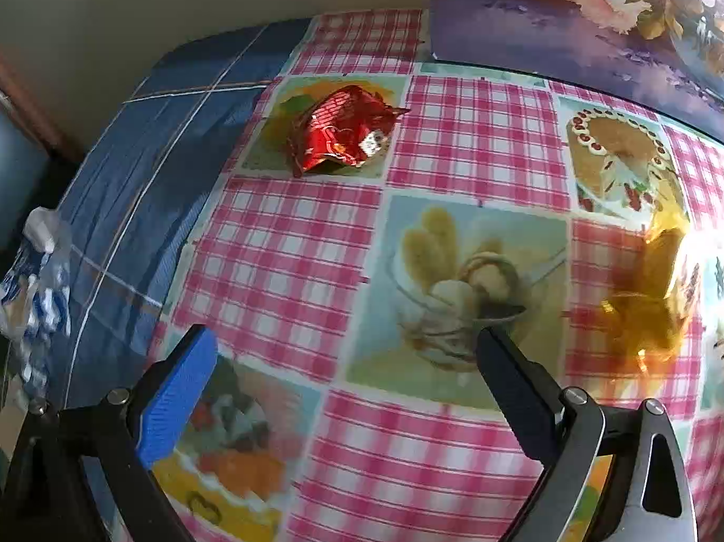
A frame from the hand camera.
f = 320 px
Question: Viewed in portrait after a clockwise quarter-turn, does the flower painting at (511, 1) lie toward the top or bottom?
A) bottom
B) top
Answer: A

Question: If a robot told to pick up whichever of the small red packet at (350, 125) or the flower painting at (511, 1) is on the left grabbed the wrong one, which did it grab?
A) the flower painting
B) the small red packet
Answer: A

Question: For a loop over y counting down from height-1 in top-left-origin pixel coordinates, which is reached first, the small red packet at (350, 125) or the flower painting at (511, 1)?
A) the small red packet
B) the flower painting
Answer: A

